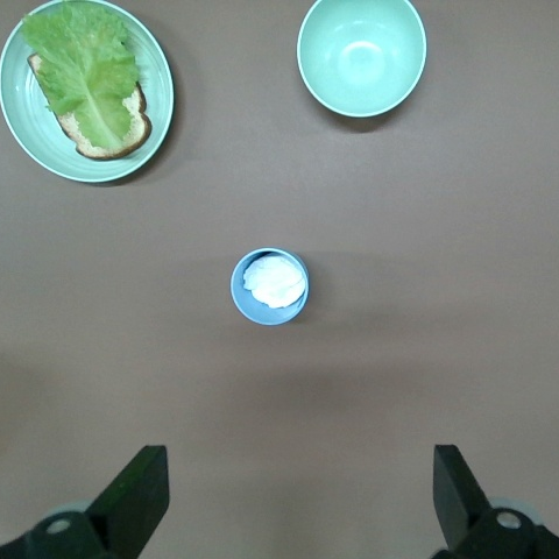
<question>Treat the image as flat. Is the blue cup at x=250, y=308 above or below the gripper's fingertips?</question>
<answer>In the image, the blue cup at x=250, y=308 is above the gripper's fingertips.</answer>
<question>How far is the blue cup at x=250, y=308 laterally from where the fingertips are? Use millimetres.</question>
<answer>Roughly 84mm to the left for the blue cup at x=250, y=308.</answer>
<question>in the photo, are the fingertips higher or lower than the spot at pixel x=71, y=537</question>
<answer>In the photo, the fingertips appear higher than the spot at pixel x=71, y=537.</answer>
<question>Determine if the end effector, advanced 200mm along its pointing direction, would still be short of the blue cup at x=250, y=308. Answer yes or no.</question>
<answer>yes</answer>
